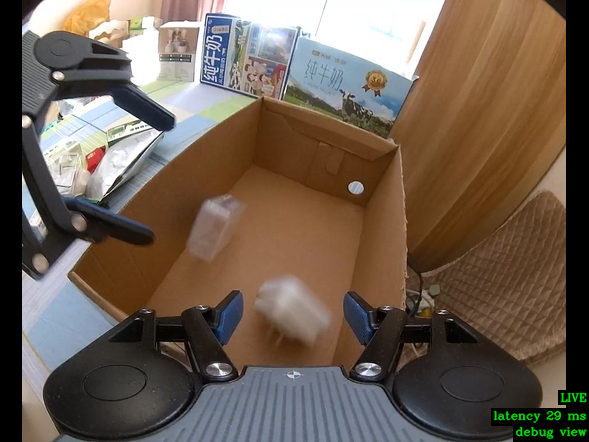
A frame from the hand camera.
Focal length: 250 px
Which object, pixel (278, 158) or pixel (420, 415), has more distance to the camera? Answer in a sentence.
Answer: The more distant is pixel (278, 158).
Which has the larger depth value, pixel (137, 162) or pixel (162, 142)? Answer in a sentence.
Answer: Pixel (162, 142) lies farther out.
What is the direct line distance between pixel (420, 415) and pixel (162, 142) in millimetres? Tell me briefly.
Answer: Roughly 513 mm in a straight line.
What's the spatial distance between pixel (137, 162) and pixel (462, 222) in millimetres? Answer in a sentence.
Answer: That's roughly 878 mm.
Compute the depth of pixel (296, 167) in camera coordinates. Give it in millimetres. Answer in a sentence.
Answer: It's 394 mm away.
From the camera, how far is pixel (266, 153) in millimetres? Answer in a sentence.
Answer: The camera is 395 mm from pixel (266, 153).
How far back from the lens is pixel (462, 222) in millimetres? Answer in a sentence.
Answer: I'd say 700 mm.
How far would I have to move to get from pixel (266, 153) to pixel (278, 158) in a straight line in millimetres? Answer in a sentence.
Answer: I'd say 21 mm.
